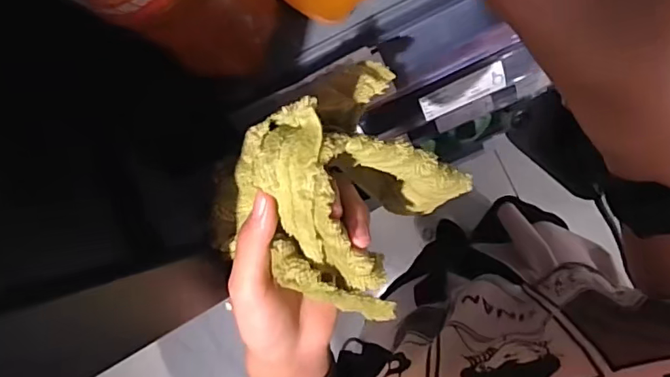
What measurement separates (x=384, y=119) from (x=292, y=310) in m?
0.34

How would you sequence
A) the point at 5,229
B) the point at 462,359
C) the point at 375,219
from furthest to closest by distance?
1. the point at 375,219
2. the point at 462,359
3. the point at 5,229

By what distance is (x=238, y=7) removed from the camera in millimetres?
251

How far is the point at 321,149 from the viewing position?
21.7 centimetres

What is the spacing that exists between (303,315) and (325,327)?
2.0 cm

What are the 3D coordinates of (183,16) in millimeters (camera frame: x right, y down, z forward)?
(-69, -79, 235)

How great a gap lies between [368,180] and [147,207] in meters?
0.16

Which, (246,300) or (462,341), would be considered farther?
(462,341)

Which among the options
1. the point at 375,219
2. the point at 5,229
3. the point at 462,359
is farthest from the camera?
the point at 375,219

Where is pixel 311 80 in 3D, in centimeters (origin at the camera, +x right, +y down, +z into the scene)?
(-1.4, -6.4, 30.4)

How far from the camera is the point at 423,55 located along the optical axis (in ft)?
1.03

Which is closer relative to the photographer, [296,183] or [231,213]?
[296,183]

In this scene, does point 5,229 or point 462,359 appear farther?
point 462,359

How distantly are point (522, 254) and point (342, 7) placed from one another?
1.189ft

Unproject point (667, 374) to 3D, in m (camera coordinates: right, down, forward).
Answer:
(0.136, 0.076, 0.210)

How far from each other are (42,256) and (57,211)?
2.8 centimetres

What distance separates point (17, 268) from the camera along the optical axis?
25.5 cm

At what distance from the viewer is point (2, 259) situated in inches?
9.60

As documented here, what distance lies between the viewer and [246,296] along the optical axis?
0.26 metres

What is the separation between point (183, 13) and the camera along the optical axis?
0.23m

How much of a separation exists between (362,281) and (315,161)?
0.267 ft

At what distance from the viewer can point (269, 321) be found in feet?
0.88

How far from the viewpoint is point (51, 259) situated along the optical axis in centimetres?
28.3
